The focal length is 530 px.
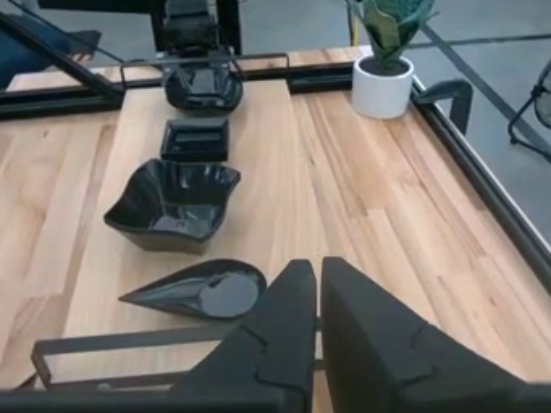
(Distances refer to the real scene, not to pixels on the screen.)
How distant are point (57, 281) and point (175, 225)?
0.274 meters

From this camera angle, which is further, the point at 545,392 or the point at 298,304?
the point at 298,304

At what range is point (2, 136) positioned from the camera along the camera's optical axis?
2.739 ft

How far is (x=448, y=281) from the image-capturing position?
1.917ft

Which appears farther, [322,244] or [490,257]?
[490,257]

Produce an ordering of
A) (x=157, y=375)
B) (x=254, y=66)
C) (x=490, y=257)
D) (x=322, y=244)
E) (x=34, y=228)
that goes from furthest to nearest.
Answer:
(x=254, y=66) → (x=34, y=228) → (x=490, y=257) → (x=322, y=244) → (x=157, y=375)

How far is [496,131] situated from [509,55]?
0.877 m

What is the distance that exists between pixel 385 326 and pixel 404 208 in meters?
0.625

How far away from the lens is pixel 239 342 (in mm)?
69

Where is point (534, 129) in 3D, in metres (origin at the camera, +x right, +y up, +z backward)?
(1.166, 0.347, -2.358)

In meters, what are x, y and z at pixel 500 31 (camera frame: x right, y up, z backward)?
(1.413, 1.104, -3.264)

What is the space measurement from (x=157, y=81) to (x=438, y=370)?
3.059 ft

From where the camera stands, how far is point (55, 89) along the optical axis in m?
0.906

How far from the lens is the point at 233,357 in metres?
0.065

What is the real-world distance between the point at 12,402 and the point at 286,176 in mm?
458

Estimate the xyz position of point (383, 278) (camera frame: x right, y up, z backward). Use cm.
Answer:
(12.0, -8.0, -58.8)

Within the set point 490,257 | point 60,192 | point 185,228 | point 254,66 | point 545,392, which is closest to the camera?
point 545,392

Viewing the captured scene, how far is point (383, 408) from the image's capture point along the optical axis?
66mm

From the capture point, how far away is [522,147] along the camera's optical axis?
2263 millimetres

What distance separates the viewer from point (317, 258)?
0.409 m

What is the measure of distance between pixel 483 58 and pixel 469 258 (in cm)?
269.1

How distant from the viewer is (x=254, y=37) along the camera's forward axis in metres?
3.005

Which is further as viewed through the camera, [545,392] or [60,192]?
[60,192]
